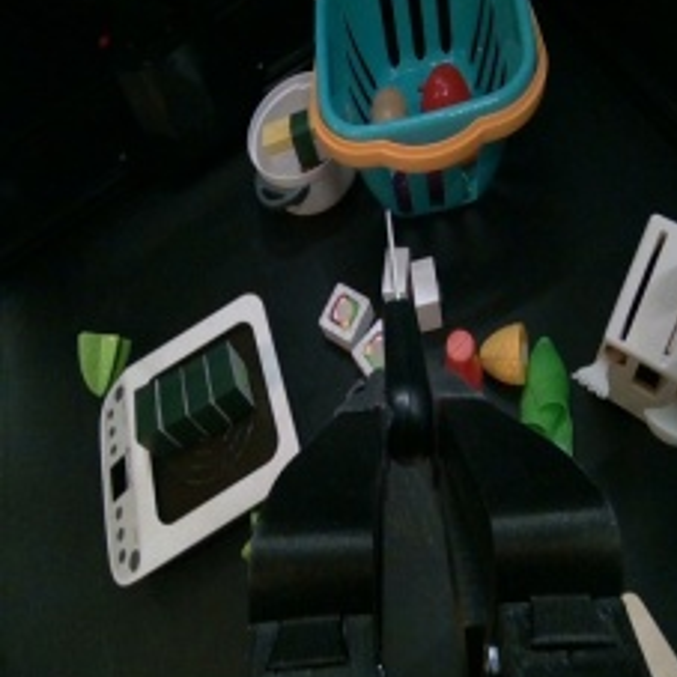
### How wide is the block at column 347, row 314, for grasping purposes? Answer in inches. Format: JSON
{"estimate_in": 1.6}

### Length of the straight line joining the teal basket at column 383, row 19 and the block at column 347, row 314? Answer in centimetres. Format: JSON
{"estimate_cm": 26.5}

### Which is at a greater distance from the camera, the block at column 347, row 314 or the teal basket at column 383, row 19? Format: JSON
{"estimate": "teal basket"}

